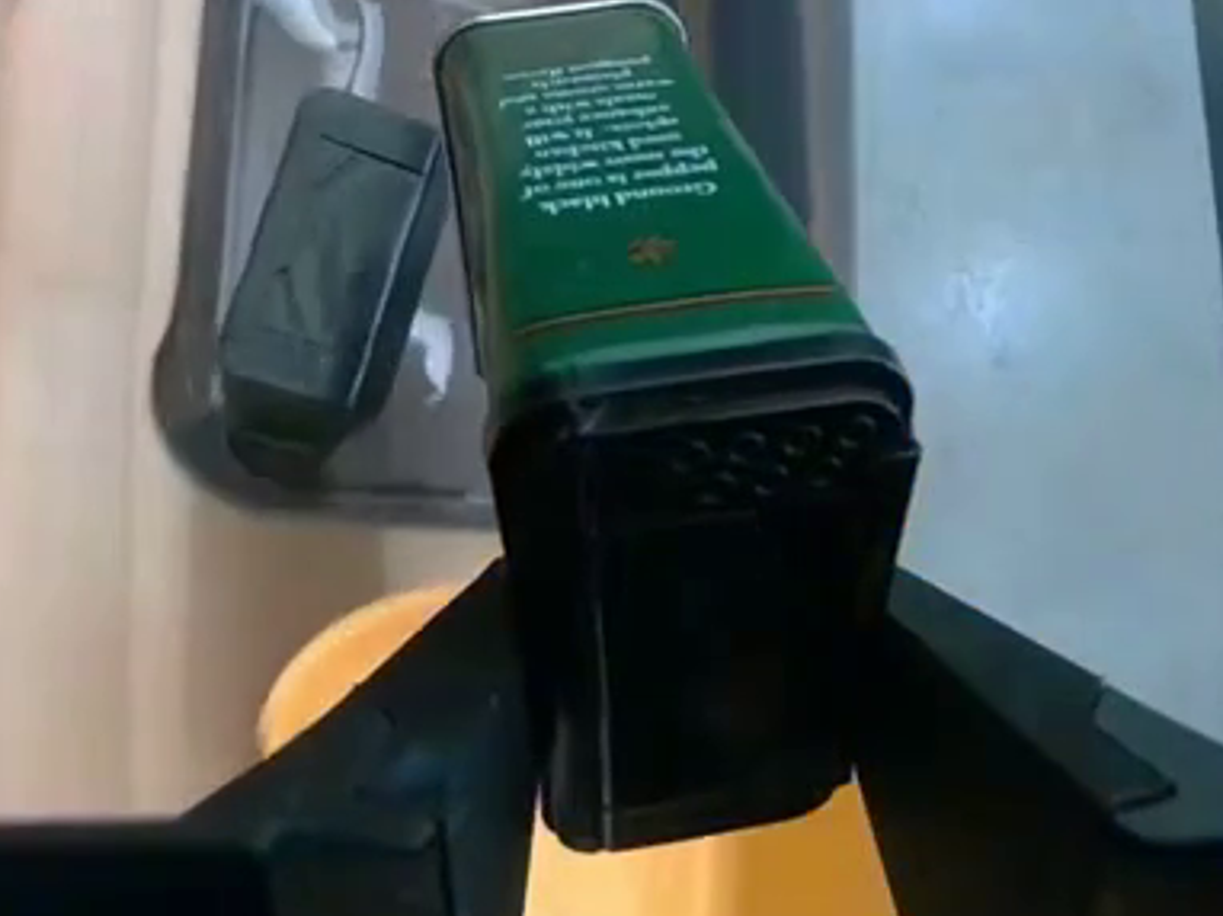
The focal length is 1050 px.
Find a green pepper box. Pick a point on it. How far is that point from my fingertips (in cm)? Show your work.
Where the fingertips would meet: at (670, 619), depth ≈ 10.9 cm
Green pepper box: at (699, 392), depth ≈ 7.3 cm
Forward = object depth - fingertip depth = 7.3 - 10.9 = -3.6 cm
Right of the fingertips ≈ -0.1 cm
Down from the fingertips ≈ -2.2 cm
Straight-line distance = √(forward² + right² + down²) = √((-3.6)² + (-0.1)² + (-2.2)²) = 4.2 cm
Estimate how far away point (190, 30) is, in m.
0.266
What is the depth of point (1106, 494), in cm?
130.4
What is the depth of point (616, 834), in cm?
9.5
